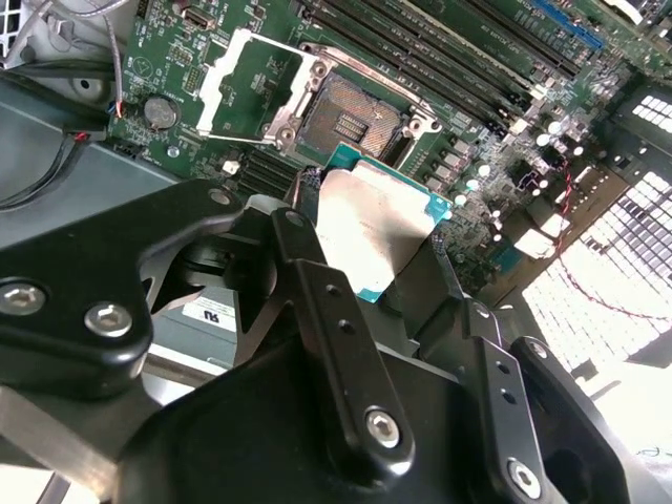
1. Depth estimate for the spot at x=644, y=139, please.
Approx. 9.6 in.
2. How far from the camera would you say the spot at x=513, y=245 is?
Approx. 11.5 in.
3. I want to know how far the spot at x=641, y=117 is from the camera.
Approx. 9.7 in.
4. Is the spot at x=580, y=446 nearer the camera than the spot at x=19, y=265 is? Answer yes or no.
No.
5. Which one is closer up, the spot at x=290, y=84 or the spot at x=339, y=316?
The spot at x=339, y=316.
